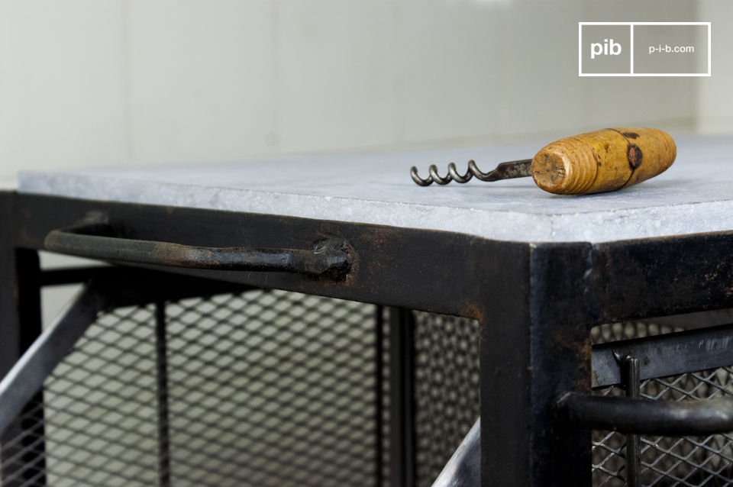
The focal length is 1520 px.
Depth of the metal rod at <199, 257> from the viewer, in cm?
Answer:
98.6 centimetres
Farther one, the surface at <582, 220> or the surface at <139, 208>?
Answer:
the surface at <139, 208>
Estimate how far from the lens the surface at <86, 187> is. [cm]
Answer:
126.4 centimetres
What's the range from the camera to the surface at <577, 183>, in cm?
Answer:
92.6 centimetres
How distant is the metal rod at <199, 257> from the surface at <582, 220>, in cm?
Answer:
26.5 centimetres
